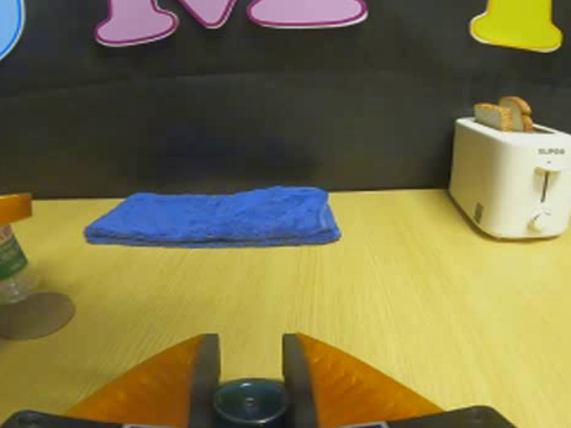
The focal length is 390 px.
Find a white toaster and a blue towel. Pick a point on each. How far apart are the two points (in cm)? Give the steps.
White toaster: at (517, 165), depth ≈ 38.6 cm
Blue towel: at (280, 215), depth ≈ 55.2 cm
Difference in the image plane ≈ 28.0 cm
Depth difference = 55.2 - 38.6 = 16.6 cm
Total distance = sqrt(difference in the image plane^2 + depth difference^2) = sqrt(28.0^2 + 16.6^2) = 32.6 cm
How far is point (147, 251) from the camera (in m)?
0.51
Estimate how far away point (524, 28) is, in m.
0.47
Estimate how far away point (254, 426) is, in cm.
9.5
